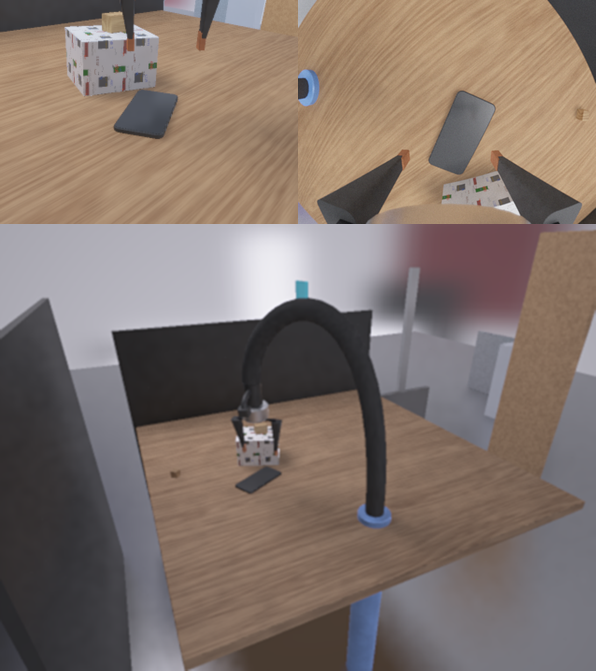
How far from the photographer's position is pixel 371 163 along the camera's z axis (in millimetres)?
298

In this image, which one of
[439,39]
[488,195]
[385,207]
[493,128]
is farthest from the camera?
[385,207]

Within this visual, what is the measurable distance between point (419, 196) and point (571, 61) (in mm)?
448

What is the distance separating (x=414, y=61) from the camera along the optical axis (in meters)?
0.25

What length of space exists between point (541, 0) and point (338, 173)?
2.084 ft

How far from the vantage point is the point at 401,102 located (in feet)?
0.88

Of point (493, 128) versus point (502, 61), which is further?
point (493, 128)

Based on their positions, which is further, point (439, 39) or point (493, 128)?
point (493, 128)

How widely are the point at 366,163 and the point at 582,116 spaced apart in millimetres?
485

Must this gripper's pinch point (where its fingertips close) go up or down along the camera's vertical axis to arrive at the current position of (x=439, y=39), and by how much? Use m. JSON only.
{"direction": "up", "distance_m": 0.175}

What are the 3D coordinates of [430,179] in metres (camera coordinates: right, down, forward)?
(-0.033, 0.141, 0.296)

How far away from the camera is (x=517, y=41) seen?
0.778 ft

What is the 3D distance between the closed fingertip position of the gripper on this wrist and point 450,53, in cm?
17.1

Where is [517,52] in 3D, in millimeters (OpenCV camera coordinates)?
(126, -107, 241)

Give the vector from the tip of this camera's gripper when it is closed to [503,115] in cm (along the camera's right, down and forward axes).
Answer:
(9.8, -4.3, 9.8)

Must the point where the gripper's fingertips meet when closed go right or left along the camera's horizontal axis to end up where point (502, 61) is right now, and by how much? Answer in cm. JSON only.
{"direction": "right", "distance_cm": 9.3}

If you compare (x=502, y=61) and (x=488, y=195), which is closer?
(x=488, y=195)

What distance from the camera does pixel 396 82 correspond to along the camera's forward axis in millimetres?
262

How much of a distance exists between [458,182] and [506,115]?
0.16 metres

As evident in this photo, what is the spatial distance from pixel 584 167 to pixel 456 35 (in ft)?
1.50

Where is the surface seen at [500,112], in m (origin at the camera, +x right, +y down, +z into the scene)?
(0.096, 0.000, 0.263)

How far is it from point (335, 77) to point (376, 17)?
0.15 metres

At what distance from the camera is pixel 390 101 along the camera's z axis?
0.883 feet

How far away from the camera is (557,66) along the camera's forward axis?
0.24m

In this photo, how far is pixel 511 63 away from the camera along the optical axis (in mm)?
246

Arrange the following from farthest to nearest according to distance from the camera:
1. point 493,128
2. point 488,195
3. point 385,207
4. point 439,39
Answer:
point 385,207
point 493,128
point 439,39
point 488,195

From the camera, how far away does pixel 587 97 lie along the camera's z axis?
0.24m
